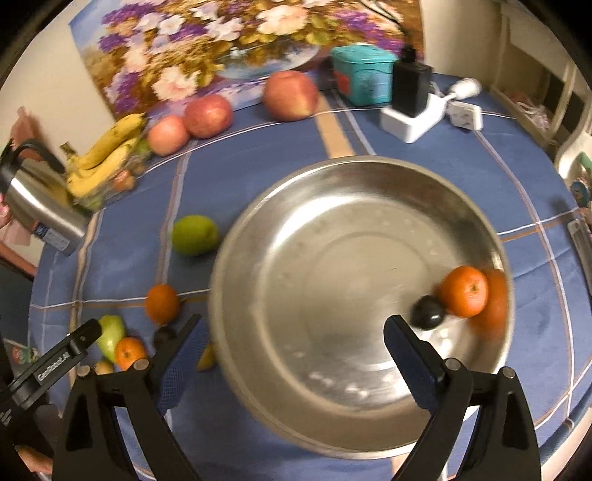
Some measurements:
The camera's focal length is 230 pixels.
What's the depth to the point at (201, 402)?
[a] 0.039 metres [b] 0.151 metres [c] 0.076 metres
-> [b] 0.151 metres
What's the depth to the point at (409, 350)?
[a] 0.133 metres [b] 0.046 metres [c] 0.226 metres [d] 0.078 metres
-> [d] 0.078 metres
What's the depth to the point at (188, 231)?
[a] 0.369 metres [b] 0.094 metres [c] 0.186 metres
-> [c] 0.186 metres
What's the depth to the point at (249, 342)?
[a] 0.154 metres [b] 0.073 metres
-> [a] 0.154 metres
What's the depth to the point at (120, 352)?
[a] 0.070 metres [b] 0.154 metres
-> [b] 0.154 metres
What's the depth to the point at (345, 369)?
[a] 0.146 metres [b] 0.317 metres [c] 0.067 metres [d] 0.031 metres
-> [a] 0.146 metres
